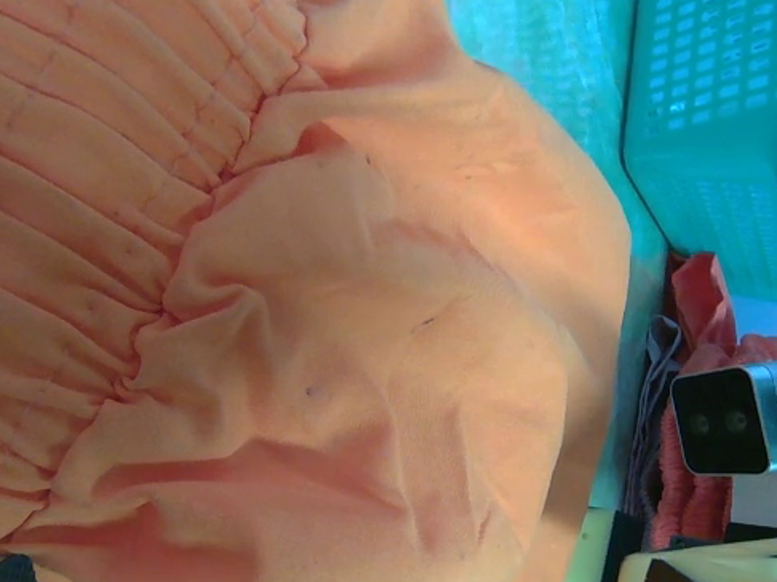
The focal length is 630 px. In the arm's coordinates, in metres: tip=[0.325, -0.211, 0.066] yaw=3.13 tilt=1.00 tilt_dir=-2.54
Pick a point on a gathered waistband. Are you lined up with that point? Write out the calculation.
Gathered waistband: pixel (23, 258)
Spot straight below the gripper: (208, 516)
Gap right in the picture ~ -0.028 m
Gap up in the picture ~ 0.044 m
Picture right, in the arm's axes = (cos(yaw), sin(yaw)) = (cos(3.13), sin(3.13)) = (-1.000, 0.012)
Picture up, in the arm's axes = (-sin(yaw), cos(yaw)) = (-0.012, -1.000)
Move = gap right * picture right + gap up * picture up = -0.028 * (-1.000, 0.012) + 0.044 * (-0.012, -1.000) = (0.027, -0.044) m
Goal = tip + move = (0.325, -0.211) + (0.027, -0.044) = (0.352, -0.255) m
Length of the move = sqrt(0.027**2 + (-0.044)**2) = 0.052 m
Lined up (within 0.02 m)? 0.052 >= 0.02, so no
